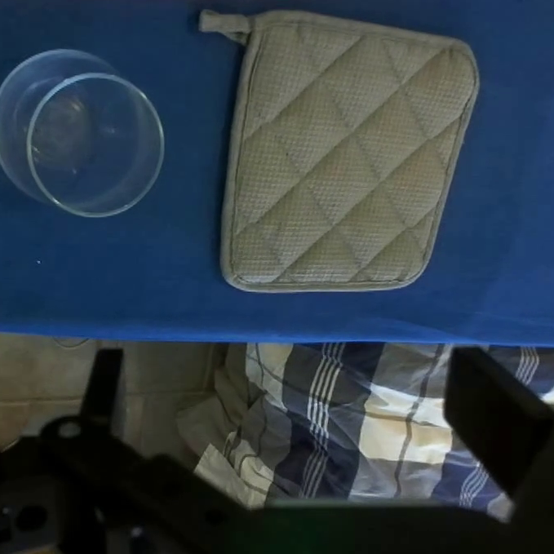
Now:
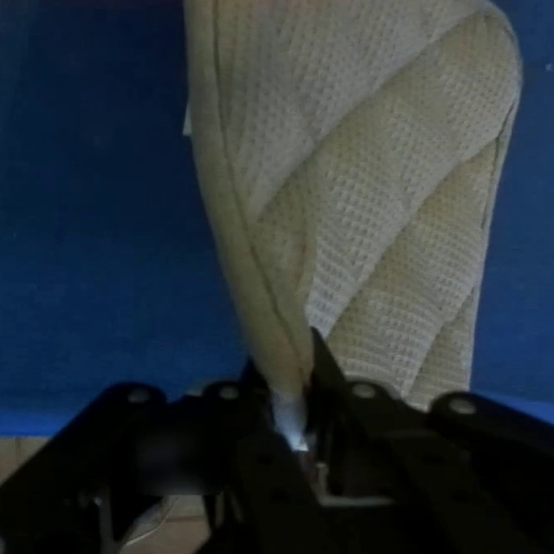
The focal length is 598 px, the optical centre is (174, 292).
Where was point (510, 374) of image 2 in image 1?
[415, 312]
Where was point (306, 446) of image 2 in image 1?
on the gripper
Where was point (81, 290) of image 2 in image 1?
[201, 259]
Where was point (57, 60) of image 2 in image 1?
[210, 126]
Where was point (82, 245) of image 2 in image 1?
[205, 233]
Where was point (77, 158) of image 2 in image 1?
[212, 183]
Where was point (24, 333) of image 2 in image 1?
[165, 283]
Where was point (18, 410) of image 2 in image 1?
[154, 327]
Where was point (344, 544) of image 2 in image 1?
on the gripper
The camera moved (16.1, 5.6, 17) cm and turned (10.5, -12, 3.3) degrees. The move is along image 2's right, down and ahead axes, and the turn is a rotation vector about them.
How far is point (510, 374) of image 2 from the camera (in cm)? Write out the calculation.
In image 1: (415, 312)
Lens distortion: small
With the camera's turn undone = (415, 312) rotated by (-10.5, 12, -3.3) degrees = (589, 413)
Shift in x = 589 - 510 = 79 px
Pixels from centre = 589 - 174 = 415 px
Depth = (focal length * move right - pixels from centre * move ahead) / shift = (598 * 16.1 - 415 * 17) / 79 = (9627.8 - 7055) / 79 = 2572.8 / 79 = 32.6 cm
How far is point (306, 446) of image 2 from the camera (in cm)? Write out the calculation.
In image 1: it moves with the camera, so can't triangulate
Depth by eye ~ 10.1 cm
